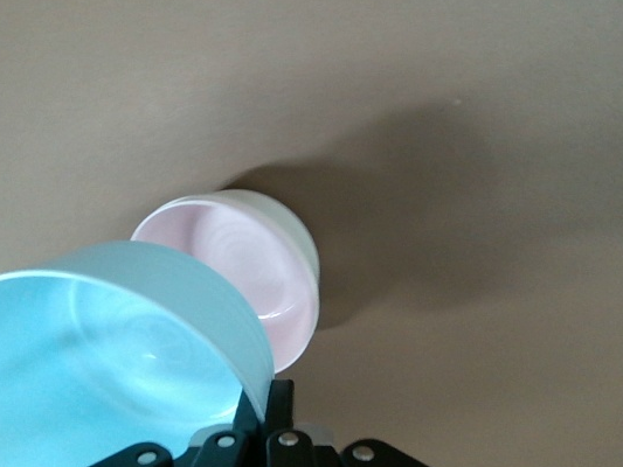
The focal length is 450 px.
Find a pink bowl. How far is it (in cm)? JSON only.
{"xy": [261, 266], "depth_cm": 27.0}
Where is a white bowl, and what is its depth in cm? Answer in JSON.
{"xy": [302, 243], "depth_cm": 26.2}
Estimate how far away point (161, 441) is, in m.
0.182
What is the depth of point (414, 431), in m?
0.332
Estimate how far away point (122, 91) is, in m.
0.282
